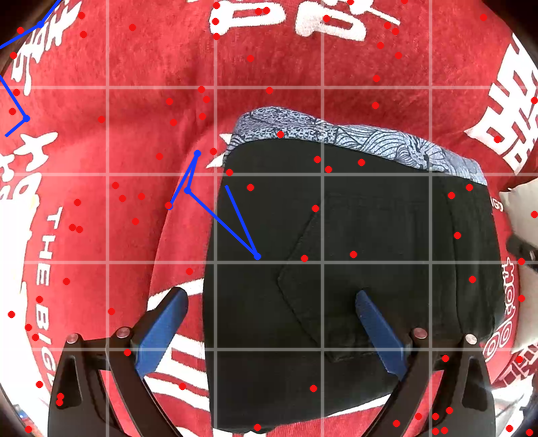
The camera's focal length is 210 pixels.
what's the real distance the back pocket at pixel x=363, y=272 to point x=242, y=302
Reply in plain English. It's about 6.5 cm.
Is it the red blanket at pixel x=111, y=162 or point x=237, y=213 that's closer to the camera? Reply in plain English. Point x=237, y=213, by the look of it.
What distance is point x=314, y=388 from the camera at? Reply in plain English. About 8.3 cm.
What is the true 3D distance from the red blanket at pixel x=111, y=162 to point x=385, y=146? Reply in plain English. About 29.0 cm.
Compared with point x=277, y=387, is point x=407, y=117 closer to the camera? no
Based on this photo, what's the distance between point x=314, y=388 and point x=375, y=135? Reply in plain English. Around 15.9 cm, point to point.
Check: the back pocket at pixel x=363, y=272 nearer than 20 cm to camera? yes
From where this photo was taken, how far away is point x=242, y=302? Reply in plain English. Point x=242, y=302 sits about 9.8 cm away.
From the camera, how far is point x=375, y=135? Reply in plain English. Around 12.0 cm.
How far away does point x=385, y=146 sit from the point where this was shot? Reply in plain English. Roughly 12.1 cm.
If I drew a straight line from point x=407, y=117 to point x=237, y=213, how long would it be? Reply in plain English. Straight line: 24.3 cm.
